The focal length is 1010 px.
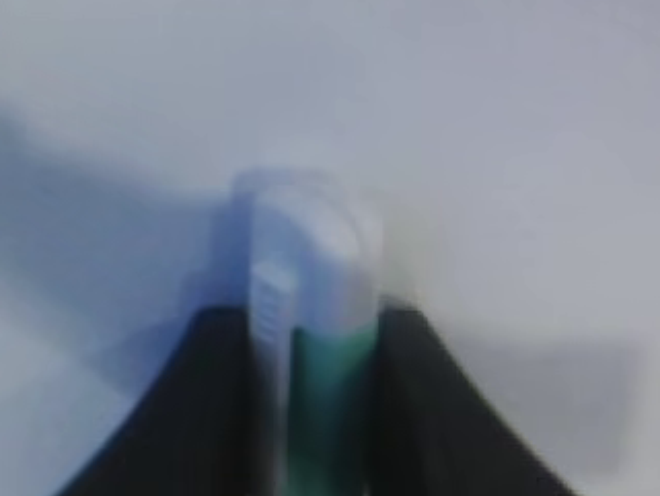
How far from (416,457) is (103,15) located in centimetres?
5.1

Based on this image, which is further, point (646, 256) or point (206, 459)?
point (646, 256)

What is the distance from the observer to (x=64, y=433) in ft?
0.402

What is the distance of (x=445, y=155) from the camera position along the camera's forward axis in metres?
0.106

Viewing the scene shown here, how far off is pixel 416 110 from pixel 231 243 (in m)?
0.025

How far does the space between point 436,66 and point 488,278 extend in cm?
2.6

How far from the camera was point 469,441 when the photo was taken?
92 mm

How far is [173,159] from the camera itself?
105 millimetres

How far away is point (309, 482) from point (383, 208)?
0.030 m

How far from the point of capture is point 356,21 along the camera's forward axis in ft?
0.323

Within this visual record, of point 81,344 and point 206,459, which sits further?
point 81,344

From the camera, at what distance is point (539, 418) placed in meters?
0.124

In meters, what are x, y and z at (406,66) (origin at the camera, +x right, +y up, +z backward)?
(0.008, 0.018, -0.101)

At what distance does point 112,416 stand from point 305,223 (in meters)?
0.038

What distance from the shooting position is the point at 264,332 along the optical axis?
10.7 centimetres

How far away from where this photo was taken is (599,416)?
4.90 inches

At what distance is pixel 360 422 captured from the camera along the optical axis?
111 mm

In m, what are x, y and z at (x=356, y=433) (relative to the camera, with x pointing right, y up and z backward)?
(0.003, -0.020, -0.112)

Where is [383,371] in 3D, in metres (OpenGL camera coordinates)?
(0.005, -0.012, -0.107)
